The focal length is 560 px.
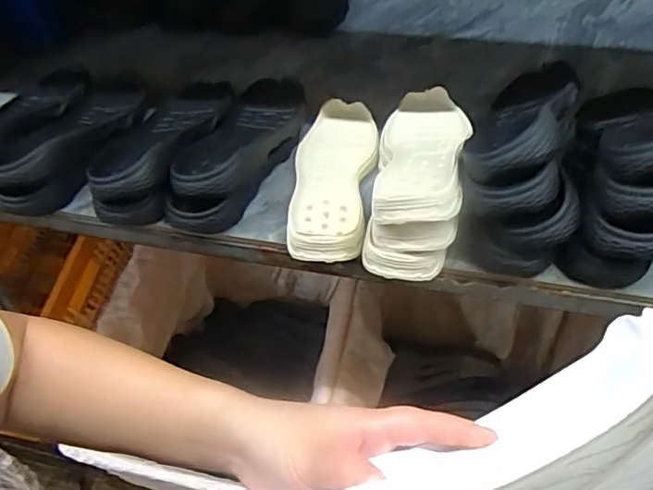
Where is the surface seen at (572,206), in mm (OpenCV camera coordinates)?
(237, -37, 533)

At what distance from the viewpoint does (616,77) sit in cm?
91.4

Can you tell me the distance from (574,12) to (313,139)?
0.597 meters

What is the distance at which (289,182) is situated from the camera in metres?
0.728

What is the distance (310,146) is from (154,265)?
0.582 m

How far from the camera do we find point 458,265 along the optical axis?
23.76 inches

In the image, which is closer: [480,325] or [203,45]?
[203,45]

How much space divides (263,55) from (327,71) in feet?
0.418

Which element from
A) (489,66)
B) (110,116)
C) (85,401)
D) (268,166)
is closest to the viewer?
(85,401)

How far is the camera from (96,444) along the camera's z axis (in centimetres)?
38.2

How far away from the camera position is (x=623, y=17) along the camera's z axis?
996 mm

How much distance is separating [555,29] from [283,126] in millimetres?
560

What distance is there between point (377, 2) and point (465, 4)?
172 mm

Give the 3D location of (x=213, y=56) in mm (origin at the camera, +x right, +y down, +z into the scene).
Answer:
(-207, -344, 1016)

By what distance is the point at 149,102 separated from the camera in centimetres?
82.7

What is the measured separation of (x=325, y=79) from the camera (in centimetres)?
94.2

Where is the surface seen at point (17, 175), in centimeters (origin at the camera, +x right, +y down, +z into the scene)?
(-36.3, -8.2, 65.1)

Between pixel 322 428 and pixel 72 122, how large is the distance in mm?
658

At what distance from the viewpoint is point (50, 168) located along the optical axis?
2.151 feet

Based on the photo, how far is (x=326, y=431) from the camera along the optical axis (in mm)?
316

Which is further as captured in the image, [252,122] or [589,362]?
[252,122]

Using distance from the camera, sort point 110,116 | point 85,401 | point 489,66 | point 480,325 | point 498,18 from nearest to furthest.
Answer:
point 85,401, point 110,116, point 489,66, point 498,18, point 480,325

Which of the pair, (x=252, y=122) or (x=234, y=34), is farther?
(x=234, y=34)
